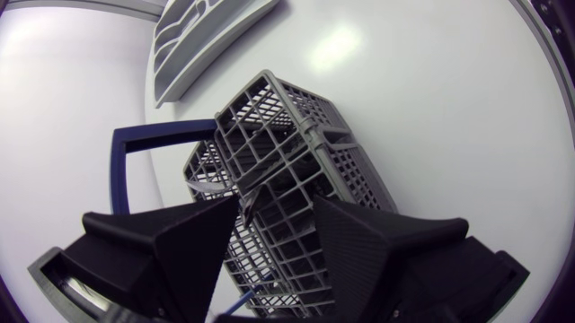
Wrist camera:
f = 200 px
* **depth at the spot at <233, 33>:** 28.0cm
* **depth at the spot at <174, 32>:** 43.2cm
* **depth at the spot at <277, 71>:** 27.3cm
* **depth at the spot at <382, 74>:** 19.3cm
* **depth at the spot at <247, 44>:** 30.4cm
* **depth at the spot at <249, 170>:** 14.8cm
* **measured depth of the spot at <246, 48>:** 30.6cm
* **the spot at <247, 44> ↔ the spot at <249, 170> distance:** 24.5cm
